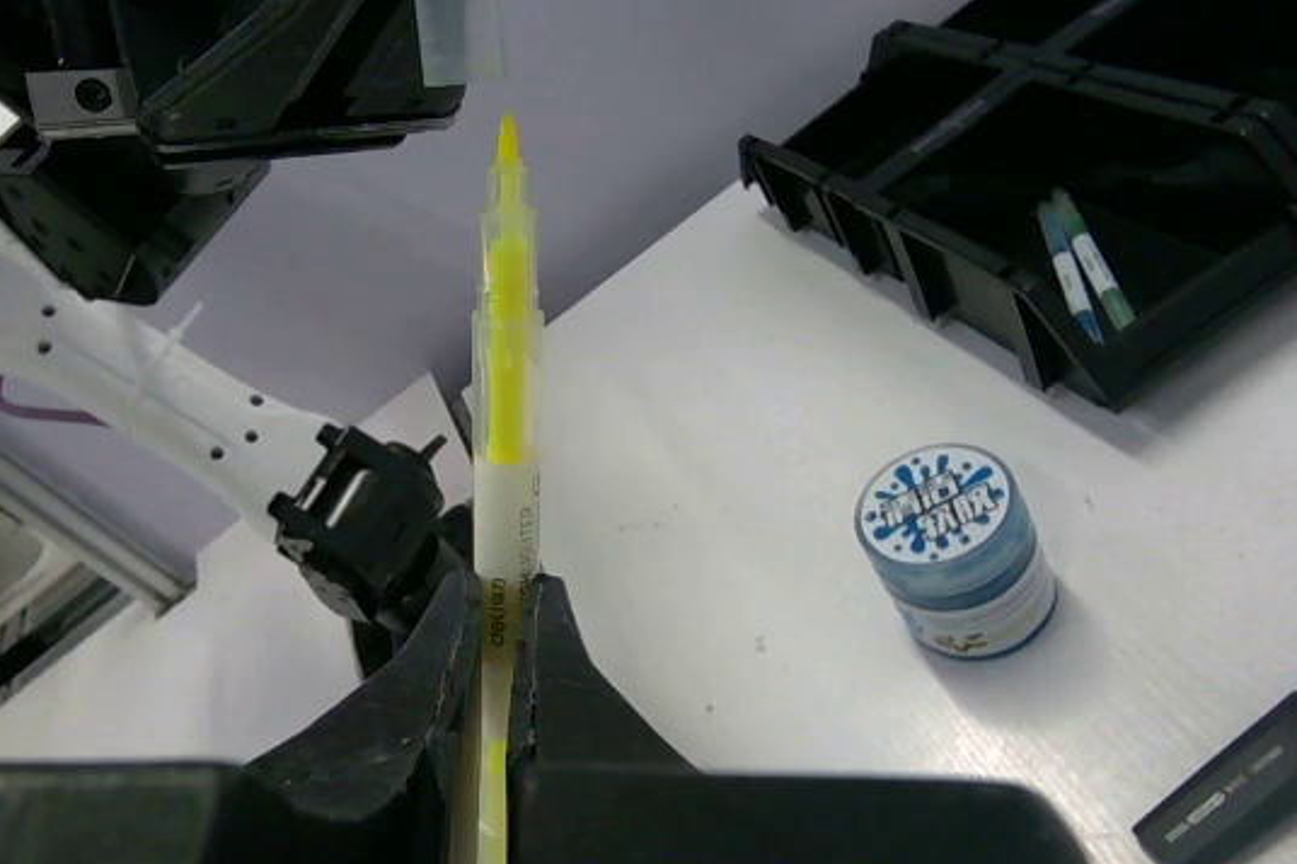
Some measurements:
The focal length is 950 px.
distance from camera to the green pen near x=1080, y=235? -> It's roughly 50.4 cm from the lens.
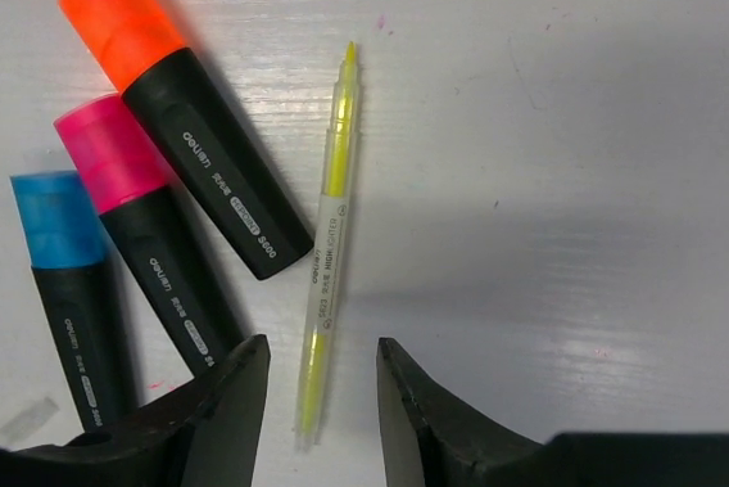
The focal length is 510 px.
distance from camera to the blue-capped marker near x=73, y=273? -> It's roughly 17.6 cm from the lens.
